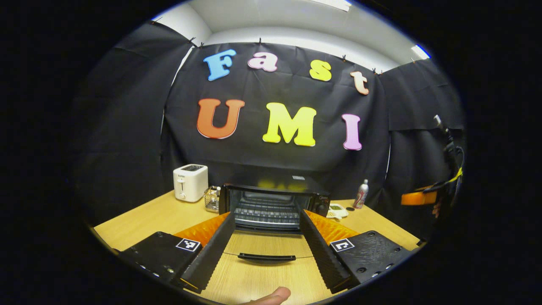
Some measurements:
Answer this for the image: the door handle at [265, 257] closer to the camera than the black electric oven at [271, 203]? yes
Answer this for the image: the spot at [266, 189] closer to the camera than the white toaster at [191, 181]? yes
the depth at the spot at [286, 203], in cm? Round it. 58
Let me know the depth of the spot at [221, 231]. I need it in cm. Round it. 10
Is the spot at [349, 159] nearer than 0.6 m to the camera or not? no
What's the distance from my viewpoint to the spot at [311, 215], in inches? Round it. 5
